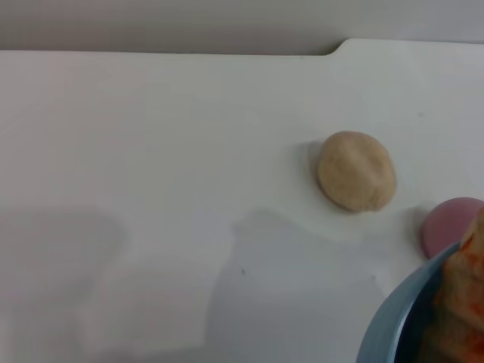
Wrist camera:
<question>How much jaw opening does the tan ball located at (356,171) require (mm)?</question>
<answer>57 mm, roughly.</answer>
